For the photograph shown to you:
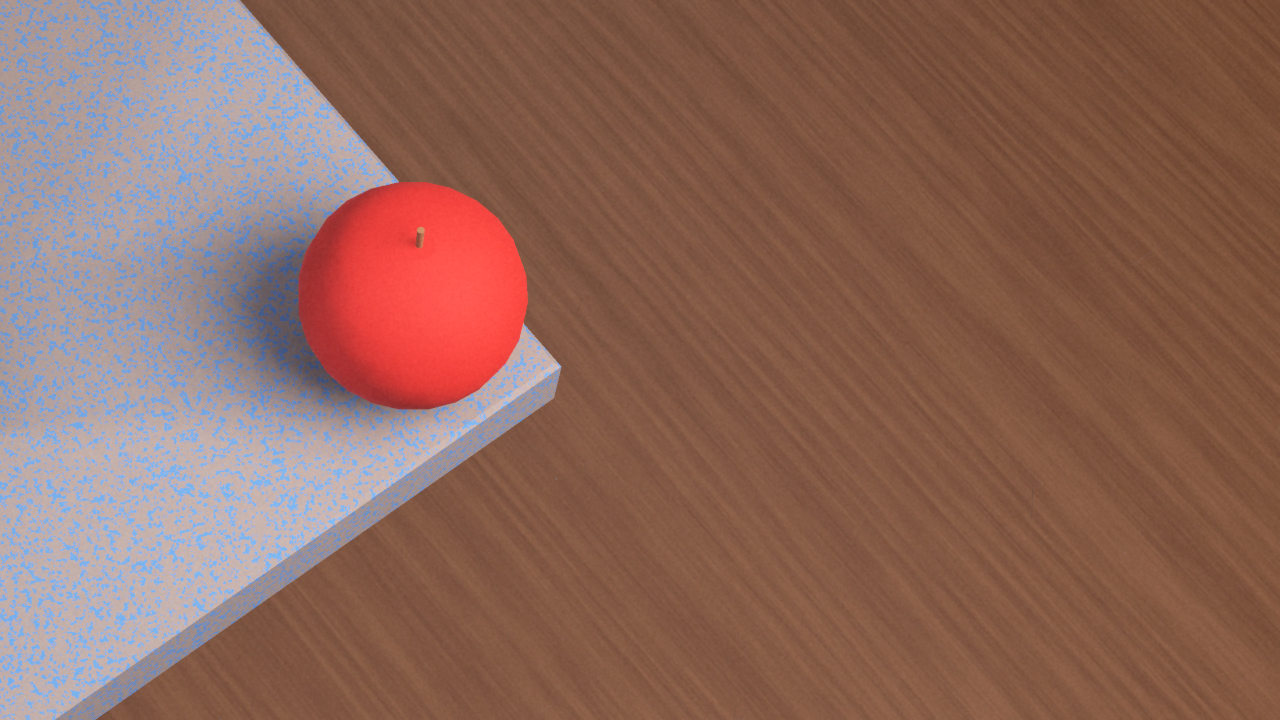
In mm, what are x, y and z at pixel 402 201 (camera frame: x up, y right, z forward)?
(53, -79, 911)

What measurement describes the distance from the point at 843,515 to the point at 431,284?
1142mm

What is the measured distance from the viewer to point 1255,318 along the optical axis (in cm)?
213.0

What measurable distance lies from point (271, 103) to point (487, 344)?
0.501ft

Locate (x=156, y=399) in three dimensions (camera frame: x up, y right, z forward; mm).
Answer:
(-14, -167, 943)

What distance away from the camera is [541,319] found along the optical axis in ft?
6.719

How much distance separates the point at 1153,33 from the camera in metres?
2.239

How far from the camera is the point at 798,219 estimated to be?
2.116m

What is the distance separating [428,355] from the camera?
0.901 meters

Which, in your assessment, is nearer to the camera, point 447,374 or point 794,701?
point 447,374

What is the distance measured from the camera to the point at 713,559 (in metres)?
1.979

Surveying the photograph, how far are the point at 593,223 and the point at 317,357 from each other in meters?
1.172

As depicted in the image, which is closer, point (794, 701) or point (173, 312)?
point (173, 312)

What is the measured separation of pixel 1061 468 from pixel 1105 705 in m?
0.187

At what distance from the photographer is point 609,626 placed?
194.6 cm

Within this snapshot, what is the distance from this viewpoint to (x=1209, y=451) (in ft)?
6.800

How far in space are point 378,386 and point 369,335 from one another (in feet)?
0.069

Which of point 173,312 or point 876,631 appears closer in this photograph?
point 173,312

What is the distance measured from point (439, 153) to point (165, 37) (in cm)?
109.4

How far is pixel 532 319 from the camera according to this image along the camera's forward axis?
2.047 meters

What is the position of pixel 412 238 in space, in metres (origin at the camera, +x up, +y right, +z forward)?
(0.040, -0.075, 0.902)
